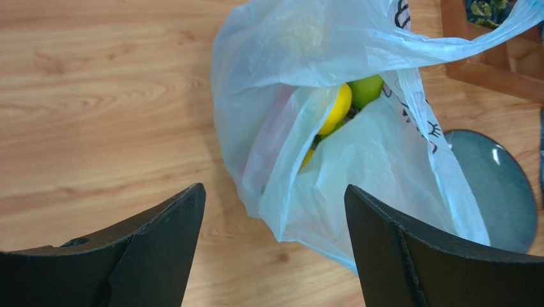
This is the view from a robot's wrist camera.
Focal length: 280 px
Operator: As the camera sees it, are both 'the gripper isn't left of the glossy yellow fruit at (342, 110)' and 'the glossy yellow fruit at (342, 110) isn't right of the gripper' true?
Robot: no
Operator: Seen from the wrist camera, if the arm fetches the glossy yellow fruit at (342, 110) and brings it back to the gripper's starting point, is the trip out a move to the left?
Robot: no
